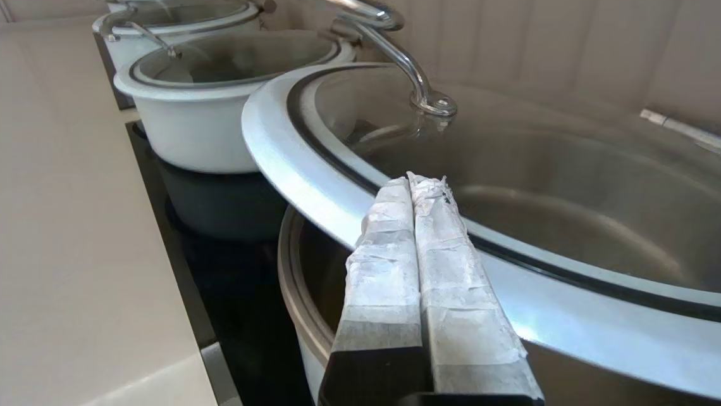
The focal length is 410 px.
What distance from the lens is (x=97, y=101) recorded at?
848 millimetres

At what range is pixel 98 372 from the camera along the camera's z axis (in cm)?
31.9

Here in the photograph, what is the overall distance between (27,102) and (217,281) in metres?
0.773

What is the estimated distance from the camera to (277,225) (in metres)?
0.463

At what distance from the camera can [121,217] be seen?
0.496 meters

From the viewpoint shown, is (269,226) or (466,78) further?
(466,78)

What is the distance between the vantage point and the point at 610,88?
39.6 cm

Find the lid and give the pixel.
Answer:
(288, 152)

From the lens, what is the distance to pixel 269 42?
74.0 centimetres

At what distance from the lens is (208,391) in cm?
29.5

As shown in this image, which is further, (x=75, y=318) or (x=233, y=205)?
(x=233, y=205)

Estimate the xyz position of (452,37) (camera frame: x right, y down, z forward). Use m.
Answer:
(0.131, -0.236, 0.573)

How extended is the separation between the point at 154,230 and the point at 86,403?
0.666ft

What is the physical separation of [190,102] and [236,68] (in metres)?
0.270

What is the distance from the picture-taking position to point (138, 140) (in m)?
0.668

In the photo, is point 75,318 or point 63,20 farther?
point 63,20

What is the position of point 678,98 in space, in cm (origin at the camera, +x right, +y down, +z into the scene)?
(28.2, -9.3, 34.4)

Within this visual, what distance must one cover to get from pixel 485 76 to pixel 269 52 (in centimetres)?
40.4
